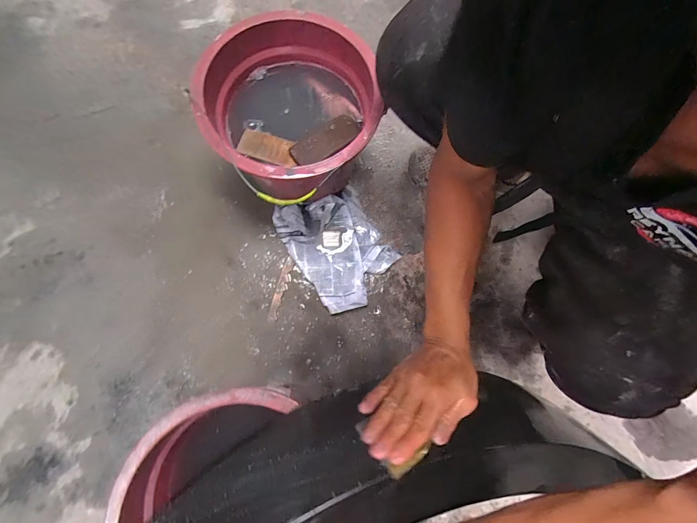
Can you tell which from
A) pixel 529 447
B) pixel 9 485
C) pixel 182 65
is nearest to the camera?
pixel 529 447

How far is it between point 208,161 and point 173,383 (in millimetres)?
446

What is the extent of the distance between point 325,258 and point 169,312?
31.7cm

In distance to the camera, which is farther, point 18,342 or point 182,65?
point 182,65

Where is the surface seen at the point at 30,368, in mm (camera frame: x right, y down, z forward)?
(-594, 200, 581)

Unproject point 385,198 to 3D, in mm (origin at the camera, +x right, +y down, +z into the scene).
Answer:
(79, -134, 665)

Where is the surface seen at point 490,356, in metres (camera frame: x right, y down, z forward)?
(0.278, 0.186, 0.611)

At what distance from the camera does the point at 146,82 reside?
714 millimetres

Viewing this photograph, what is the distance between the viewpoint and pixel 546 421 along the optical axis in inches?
19.97

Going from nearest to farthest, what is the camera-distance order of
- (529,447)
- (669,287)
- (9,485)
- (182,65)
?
(669,287) < (529,447) < (9,485) < (182,65)

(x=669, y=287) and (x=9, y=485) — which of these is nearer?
(x=669, y=287)

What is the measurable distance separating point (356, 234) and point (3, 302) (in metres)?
0.702

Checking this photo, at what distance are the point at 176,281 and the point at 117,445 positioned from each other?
0.999ft

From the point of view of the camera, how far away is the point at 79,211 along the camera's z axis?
64.2 centimetres

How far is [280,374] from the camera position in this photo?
581 mm

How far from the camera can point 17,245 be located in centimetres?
62.8

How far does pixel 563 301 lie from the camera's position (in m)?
0.340

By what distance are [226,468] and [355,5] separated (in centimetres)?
97.9

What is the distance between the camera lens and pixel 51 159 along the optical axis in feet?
2.162

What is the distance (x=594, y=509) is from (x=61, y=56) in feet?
3.913

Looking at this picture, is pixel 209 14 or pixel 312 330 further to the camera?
pixel 209 14

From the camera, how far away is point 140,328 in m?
0.594

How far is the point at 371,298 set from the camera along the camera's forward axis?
61.7 cm
